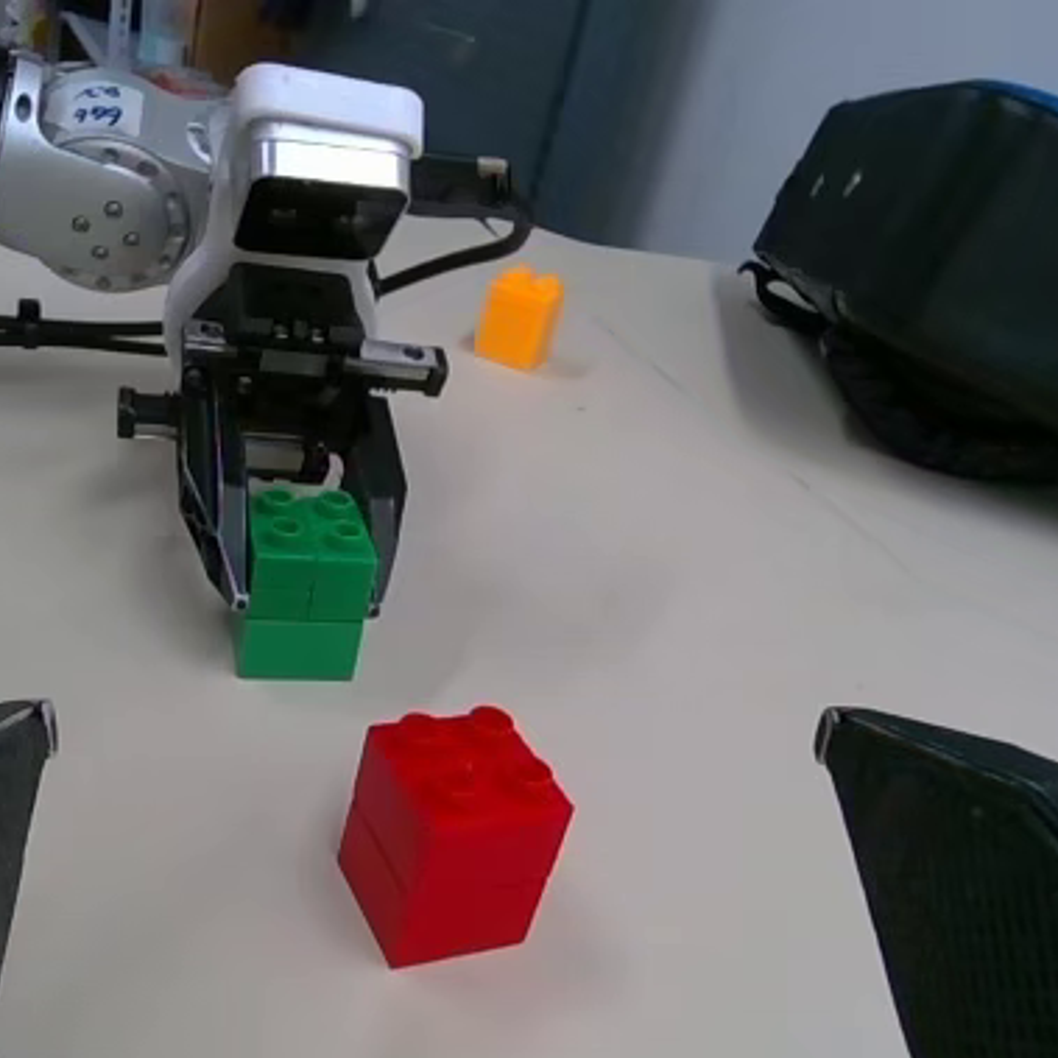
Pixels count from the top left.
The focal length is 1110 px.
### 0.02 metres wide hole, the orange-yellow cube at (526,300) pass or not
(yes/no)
no

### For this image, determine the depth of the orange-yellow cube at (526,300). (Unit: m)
Close to 0.55 metres.

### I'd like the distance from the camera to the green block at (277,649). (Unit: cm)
Depth: 29 centimetres.

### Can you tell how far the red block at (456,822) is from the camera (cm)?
21 centimetres or so.

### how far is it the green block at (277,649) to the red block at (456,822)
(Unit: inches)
4 inches or so.

